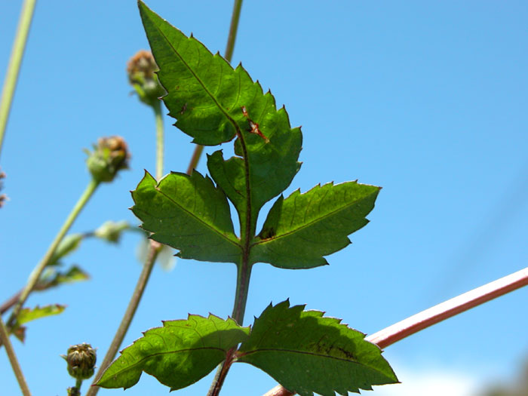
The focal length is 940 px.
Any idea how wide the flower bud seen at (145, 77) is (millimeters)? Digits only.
9
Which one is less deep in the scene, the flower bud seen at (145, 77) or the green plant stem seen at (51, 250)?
green plant stem
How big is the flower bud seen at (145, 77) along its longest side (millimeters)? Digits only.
17
